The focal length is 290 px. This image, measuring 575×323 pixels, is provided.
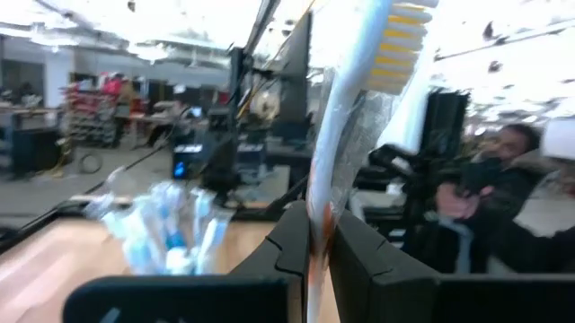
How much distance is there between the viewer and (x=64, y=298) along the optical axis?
410 mm

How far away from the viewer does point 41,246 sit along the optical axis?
527mm

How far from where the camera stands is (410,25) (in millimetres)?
68

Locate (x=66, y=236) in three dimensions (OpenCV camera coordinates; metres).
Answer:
(-0.443, 0.143, 0.571)

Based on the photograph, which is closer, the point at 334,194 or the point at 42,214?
the point at 334,194

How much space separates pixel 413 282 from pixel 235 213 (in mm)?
748

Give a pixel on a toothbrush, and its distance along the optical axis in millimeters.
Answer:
[333, 126], 74 millimeters

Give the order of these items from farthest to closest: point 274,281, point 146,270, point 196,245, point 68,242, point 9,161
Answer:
point 9,161 > point 68,242 > point 196,245 > point 146,270 > point 274,281

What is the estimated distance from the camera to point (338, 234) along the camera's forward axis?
8.2cm

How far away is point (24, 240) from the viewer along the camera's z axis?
54.0 cm

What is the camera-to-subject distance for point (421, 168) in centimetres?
86.6

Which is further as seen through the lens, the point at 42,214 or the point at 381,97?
the point at 42,214

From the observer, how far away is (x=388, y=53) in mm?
69

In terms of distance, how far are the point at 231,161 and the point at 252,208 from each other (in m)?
0.15

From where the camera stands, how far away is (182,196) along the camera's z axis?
38.9 cm

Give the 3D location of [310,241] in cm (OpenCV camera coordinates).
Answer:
(0.6, 2.3, 8.5)

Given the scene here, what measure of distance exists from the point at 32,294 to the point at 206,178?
1.253 feet

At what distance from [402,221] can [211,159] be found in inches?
23.74
